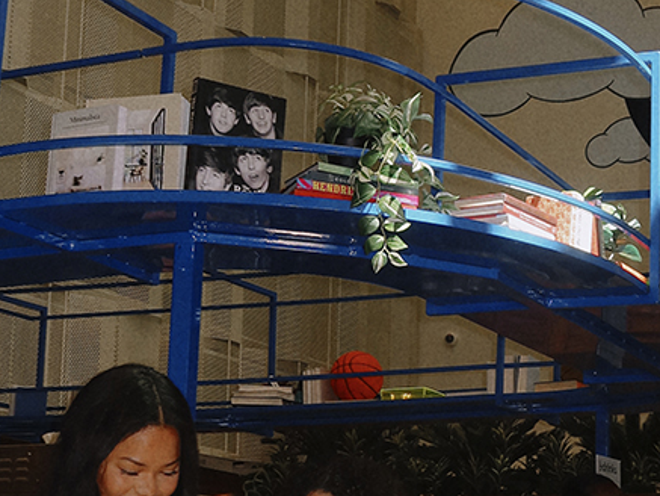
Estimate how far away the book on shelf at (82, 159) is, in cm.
418.2
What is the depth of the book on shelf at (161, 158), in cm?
415.2
